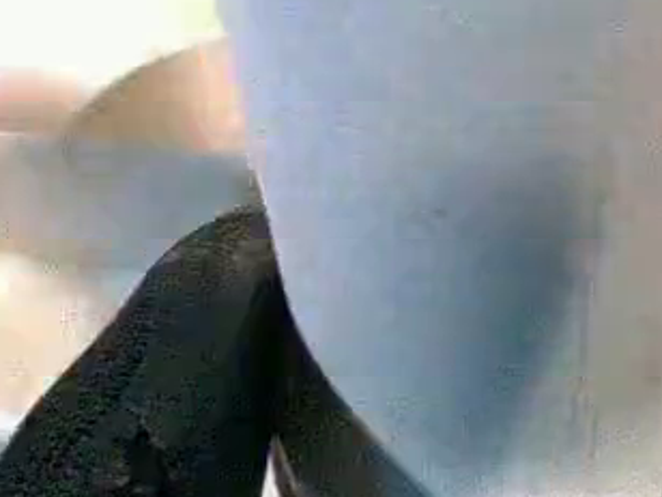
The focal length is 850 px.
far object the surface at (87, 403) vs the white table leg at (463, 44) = The surface at (87, 403)
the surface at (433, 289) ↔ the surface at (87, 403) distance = 3 centimeters
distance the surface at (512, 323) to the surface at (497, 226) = 1 centimeter
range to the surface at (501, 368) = 7 centimeters
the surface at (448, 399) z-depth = 7 centimeters
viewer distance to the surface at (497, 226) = 6 centimeters
